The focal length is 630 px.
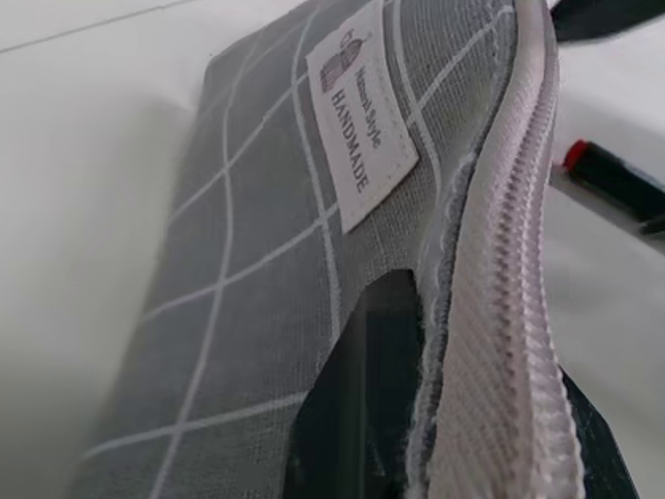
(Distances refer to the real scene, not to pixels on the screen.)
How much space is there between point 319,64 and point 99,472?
0.107m

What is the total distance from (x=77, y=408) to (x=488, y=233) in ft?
0.386

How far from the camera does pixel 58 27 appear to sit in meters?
0.282

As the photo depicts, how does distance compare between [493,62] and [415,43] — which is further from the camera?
[415,43]

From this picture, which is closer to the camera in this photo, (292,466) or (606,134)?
(292,466)

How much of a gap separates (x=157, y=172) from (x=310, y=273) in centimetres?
11.7

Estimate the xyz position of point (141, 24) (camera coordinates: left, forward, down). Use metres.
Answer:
(0.091, 0.302, -0.107)

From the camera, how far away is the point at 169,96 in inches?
10.38

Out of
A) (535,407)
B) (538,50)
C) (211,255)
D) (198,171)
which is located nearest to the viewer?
(535,407)

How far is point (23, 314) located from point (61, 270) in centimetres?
1.9

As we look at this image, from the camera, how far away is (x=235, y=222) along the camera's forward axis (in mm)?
166

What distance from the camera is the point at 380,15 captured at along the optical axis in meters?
0.149

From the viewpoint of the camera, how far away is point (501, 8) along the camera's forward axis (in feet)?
0.379

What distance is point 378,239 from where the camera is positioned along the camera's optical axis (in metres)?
0.115

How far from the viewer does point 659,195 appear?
0.904 ft

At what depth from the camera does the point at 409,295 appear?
7.7cm

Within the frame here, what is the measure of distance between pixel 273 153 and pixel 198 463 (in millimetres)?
79

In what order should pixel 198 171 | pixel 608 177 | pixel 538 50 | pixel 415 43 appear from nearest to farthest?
pixel 538 50, pixel 415 43, pixel 198 171, pixel 608 177

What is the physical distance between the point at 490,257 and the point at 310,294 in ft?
0.197

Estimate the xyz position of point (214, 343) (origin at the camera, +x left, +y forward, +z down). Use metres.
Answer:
(0.026, 0.140, 0.021)

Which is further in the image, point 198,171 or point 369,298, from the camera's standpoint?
point 198,171

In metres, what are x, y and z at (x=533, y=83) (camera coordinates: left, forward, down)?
(-0.031, 0.095, -0.025)

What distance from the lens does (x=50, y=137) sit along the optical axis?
22.6 centimetres
